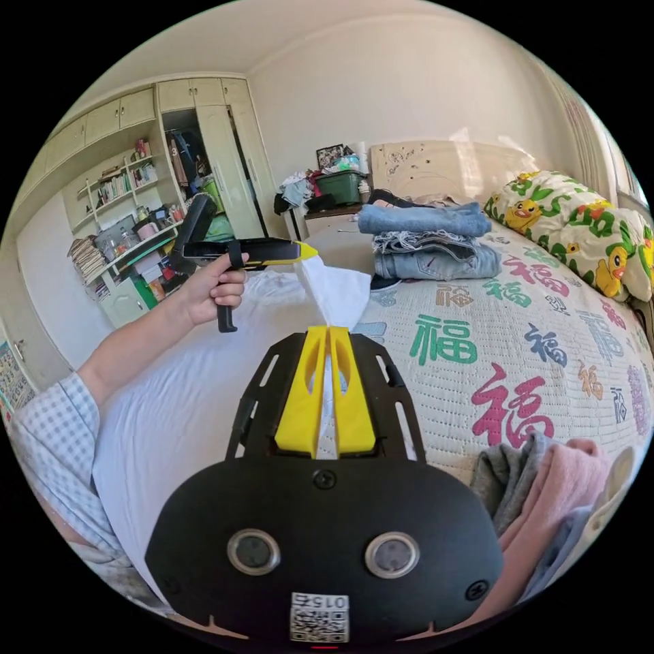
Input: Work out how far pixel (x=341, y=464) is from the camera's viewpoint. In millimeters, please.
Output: 48
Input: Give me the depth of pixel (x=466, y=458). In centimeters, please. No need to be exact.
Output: 16
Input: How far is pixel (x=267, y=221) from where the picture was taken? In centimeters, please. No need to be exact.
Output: 273
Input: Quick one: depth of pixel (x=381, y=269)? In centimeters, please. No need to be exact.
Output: 48
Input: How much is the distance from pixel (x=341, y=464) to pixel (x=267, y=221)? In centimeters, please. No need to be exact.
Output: 334
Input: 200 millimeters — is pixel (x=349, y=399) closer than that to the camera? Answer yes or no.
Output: Yes
